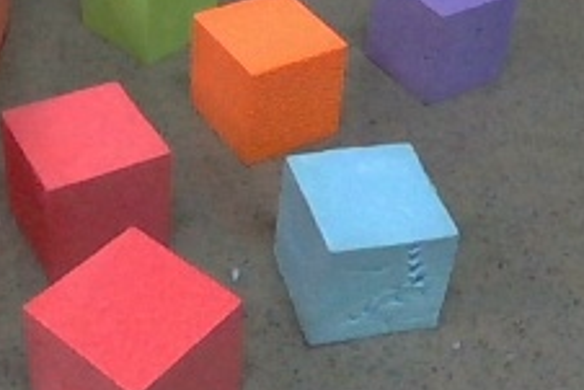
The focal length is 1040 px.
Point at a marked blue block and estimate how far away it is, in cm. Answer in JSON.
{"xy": [365, 246], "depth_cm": 42.1}
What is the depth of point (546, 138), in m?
0.588
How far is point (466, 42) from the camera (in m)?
0.597
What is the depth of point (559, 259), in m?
0.505
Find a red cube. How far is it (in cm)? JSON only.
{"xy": [135, 349], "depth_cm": 37.1}
